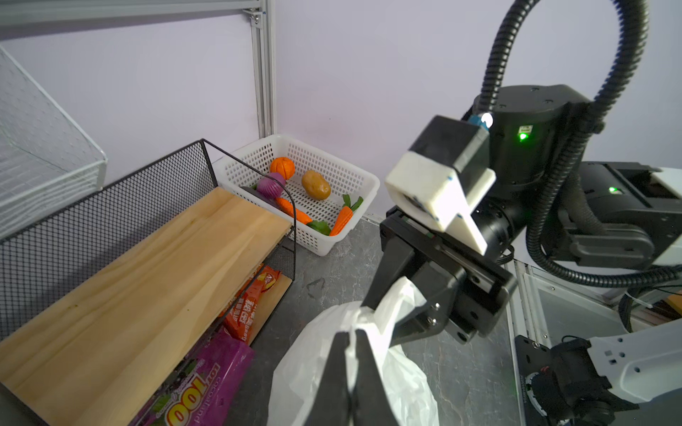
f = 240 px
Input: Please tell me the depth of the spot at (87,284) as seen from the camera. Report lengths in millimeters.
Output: 273mm.
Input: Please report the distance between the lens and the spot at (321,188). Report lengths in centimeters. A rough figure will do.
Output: 65cm.
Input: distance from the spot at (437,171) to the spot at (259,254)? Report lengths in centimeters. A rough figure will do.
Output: 29cm.
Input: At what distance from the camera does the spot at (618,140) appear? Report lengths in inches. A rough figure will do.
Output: 18in.
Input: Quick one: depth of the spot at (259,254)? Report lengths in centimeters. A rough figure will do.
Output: 34cm.
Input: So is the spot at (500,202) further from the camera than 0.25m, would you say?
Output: Nope.
